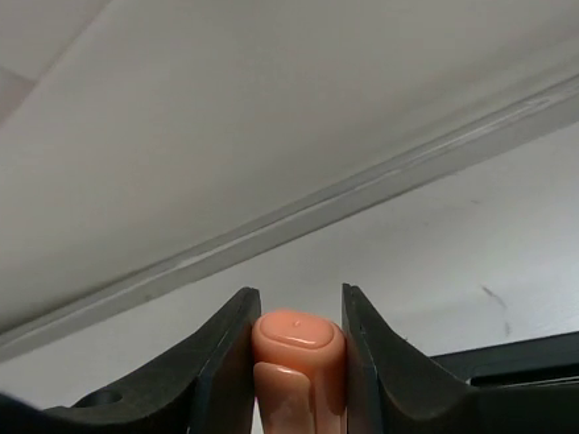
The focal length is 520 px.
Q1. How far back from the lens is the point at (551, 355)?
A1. 241 mm

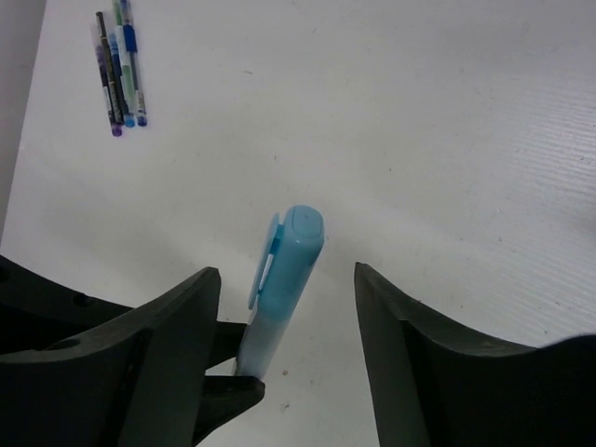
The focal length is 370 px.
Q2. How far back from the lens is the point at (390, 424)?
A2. 92 mm

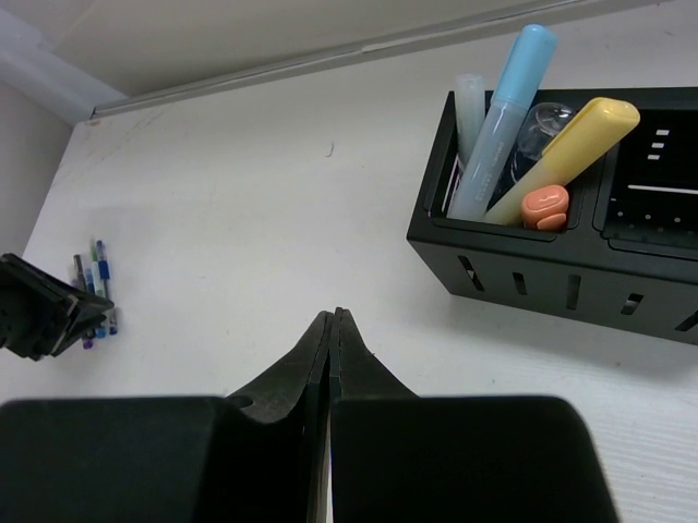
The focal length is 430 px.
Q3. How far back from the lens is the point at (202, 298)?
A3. 484 mm

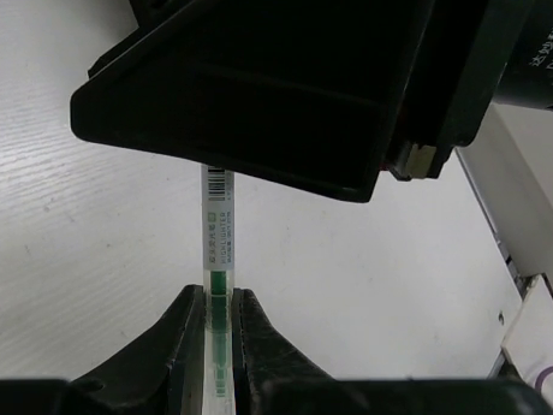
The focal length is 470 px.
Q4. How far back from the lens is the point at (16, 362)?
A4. 211 mm

